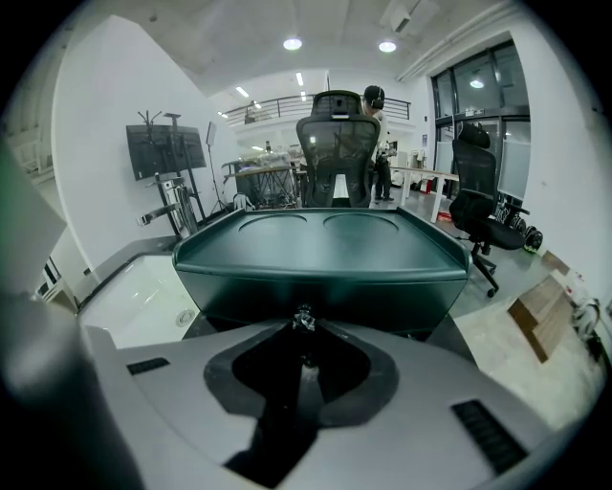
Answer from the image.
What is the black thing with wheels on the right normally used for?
Sitting on

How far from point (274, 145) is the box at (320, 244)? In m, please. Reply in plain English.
Between the box at (320, 244) and point (274, 145), the distance is 6.0 m.

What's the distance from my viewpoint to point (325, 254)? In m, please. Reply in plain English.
Along the camera's viewing axis, point (325, 254) is 0.1 m out.

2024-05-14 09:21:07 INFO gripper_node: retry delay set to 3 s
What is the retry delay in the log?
3 s

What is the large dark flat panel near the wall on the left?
A screen

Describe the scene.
A fisheye view shows a bright indoor workspace with white walls and ceiling lights. A dark green tray-like surface sits in front of the camera, with office chairs and a standing person beyond it. Large dark-framed windows are on the right, and a dark screen is on the left.

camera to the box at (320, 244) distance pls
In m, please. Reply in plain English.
The distance from the camera to the box at (320, 244) comes out to 0.1 m.

